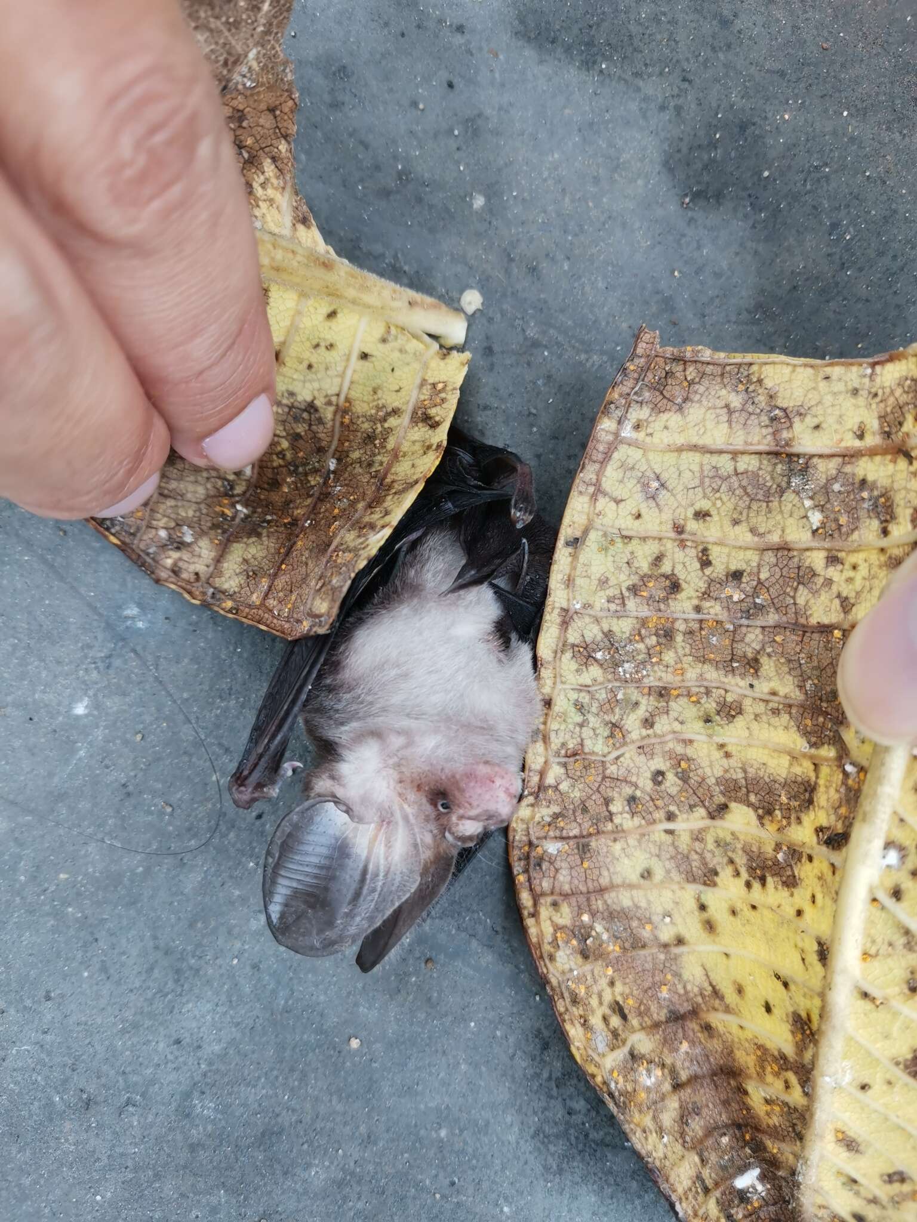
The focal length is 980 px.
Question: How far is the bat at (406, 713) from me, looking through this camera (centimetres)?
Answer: ~12.0 centimetres.

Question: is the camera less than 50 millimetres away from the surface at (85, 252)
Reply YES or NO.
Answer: NO.

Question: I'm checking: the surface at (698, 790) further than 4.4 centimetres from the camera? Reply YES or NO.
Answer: YES.

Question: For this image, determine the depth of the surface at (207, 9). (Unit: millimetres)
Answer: ~95 millimetres.

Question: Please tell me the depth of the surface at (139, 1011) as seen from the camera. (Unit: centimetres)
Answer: ~12.4 centimetres.

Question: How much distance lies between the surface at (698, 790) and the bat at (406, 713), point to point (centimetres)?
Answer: ~3.6 centimetres.

